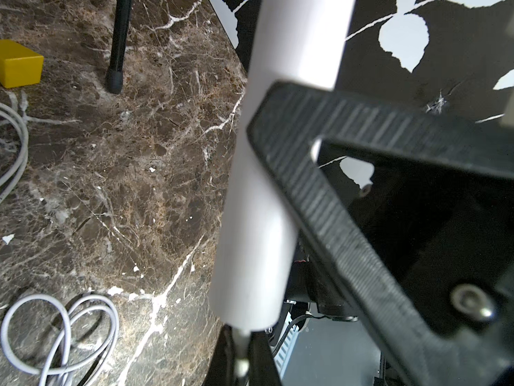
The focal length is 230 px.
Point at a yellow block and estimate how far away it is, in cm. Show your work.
Position in the image: (15, 64)
Edge pixels: (8, 39), (8, 88)
Size in the image = 88 - 39 = 49 px
Real size ≈ 4.3 cm
Distance from the camera = focal length × real size / size in the image = 230 × 4.3 / 49 = 20.2 cm
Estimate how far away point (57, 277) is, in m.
0.213
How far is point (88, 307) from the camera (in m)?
0.214
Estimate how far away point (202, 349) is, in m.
0.299
